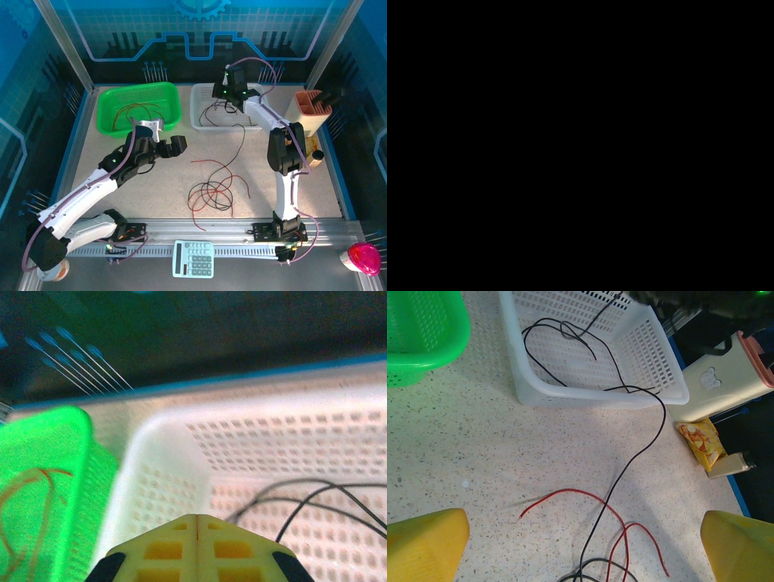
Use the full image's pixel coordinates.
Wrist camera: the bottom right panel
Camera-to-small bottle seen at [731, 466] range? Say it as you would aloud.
fifty-three centimetres
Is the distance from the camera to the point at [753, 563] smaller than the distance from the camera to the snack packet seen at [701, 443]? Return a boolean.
true
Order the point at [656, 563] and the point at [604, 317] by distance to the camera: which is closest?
the point at [656, 563]
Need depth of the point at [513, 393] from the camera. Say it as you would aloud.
thirty-six centimetres
